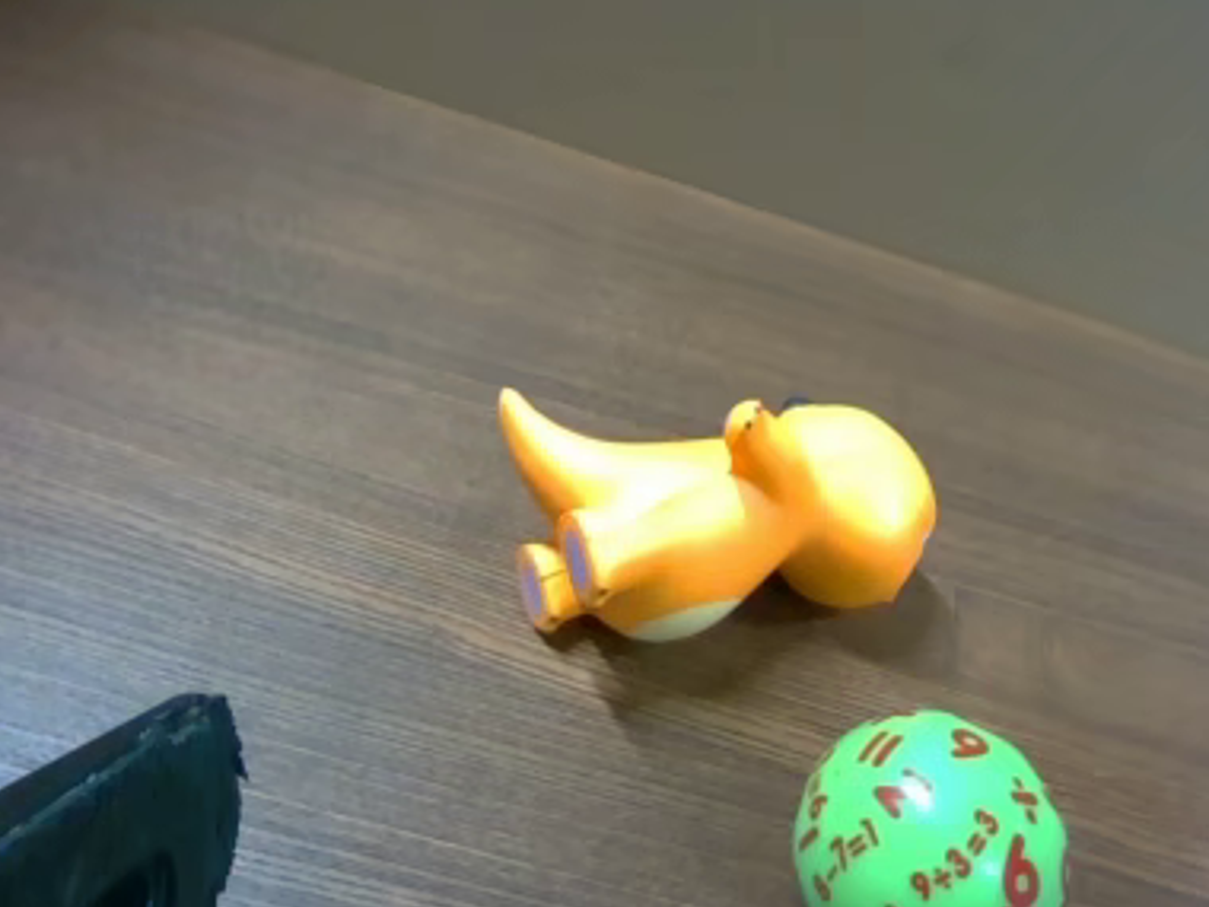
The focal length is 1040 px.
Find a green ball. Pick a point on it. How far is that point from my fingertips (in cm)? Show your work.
Where the fingertips would meet: at (732, 746), depth ≈ 9.5 cm
Green ball: at (924, 819), depth ≈ 22.8 cm
Ahead = object depth − fingertip depth = 22.8 − 9.5 = 13.3 cm
Right of the fingertips ≈ 4.1 cm
Down from the fingertips ≈ 6.3 cm
Total distance = √(ahead² + right² + down²) = √(13.3² + 4.1² + 6.3²) = 15.3 cm
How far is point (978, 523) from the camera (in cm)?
43.0
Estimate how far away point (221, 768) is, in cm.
9.3
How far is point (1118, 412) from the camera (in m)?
0.546
